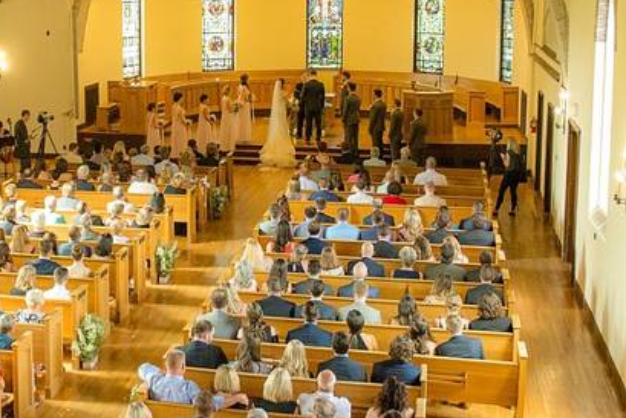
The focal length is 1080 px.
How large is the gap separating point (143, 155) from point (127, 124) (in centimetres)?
516

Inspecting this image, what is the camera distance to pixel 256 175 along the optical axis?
2315 cm

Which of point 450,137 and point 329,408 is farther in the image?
point 450,137

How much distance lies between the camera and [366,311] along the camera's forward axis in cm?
1126

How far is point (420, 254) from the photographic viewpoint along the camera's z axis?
14099 mm

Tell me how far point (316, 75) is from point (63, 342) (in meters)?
17.0

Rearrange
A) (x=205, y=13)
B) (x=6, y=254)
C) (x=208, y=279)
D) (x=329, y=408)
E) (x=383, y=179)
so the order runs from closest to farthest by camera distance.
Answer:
1. (x=329, y=408)
2. (x=6, y=254)
3. (x=208, y=279)
4. (x=383, y=179)
5. (x=205, y=13)

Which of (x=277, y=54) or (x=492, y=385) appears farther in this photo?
(x=277, y=54)

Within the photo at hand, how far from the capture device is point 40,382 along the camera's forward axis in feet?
36.0

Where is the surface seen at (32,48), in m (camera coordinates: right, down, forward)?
(-6.21, -3.57, 23.46)

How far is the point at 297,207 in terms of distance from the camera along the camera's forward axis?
54.5 feet

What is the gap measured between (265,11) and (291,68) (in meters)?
1.68

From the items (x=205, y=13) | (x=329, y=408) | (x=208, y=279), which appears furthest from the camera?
(x=205, y=13)

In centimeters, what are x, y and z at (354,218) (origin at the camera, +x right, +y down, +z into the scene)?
(59, 13, 1644)

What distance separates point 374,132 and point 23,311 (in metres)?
13.1

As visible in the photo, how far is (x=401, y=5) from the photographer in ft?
93.9

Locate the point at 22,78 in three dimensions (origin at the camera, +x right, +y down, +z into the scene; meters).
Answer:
(-6.52, -2.91, 23.73)

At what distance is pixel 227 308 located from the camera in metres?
11.3

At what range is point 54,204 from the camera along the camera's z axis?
1575 centimetres

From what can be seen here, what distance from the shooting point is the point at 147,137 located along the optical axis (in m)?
23.6

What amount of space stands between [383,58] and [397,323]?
60.0ft

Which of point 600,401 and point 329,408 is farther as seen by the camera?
point 600,401

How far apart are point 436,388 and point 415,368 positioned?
111cm
